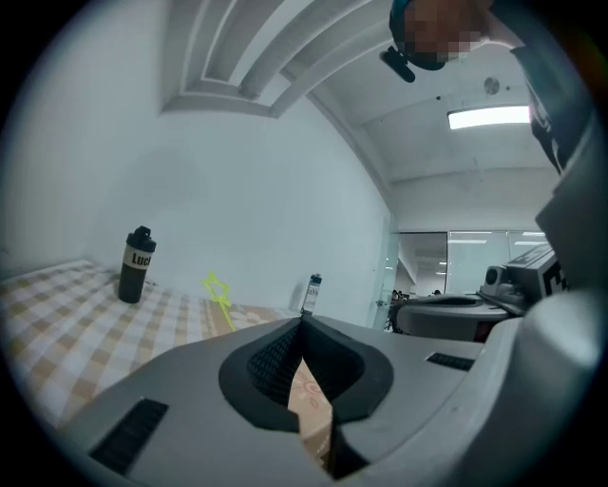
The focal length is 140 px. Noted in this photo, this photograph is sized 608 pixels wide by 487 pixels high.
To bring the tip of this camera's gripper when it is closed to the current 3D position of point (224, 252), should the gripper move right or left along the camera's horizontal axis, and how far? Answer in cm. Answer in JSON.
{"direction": "left", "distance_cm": 37.0}

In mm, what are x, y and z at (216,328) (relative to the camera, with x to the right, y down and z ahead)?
(-265, 257, 354)

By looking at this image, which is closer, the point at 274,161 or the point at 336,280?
the point at 274,161

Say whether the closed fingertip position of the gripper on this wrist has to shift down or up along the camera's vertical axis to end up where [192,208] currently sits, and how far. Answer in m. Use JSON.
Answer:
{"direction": "up", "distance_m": 0.198}

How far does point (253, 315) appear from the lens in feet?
1.860

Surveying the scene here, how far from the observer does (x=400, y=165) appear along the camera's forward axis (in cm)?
229.9

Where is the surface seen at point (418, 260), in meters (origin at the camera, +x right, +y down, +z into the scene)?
(4.076, 0.605, 4.320)

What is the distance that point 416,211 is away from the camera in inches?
92.45

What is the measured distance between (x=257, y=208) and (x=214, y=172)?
273mm

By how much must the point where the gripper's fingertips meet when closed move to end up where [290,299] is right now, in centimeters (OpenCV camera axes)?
(-9.6, 29.5, 74.6)

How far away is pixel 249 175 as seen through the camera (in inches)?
26.23

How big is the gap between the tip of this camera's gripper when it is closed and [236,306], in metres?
0.625

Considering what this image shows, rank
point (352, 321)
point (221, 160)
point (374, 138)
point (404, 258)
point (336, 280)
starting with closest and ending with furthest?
point (221, 160), point (336, 280), point (352, 321), point (374, 138), point (404, 258)

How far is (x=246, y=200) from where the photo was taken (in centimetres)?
66.4

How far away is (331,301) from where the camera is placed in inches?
45.05

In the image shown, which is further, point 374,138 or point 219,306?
point 374,138

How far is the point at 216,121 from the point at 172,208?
0.488m

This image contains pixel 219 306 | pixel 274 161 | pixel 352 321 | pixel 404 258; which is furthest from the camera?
pixel 404 258

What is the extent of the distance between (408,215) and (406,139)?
1.402 meters

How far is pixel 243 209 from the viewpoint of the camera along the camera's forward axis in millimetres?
657

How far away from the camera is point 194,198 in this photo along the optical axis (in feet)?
1.659

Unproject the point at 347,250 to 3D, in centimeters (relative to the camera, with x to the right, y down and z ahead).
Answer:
(39.2, 6.8, 128.0)

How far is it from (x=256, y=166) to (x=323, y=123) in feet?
2.865

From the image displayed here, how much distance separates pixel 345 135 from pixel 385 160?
128.7 cm

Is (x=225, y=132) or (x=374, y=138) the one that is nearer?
(x=225, y=132)

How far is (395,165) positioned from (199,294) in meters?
3.428

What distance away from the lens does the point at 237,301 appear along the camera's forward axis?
2.086 feet
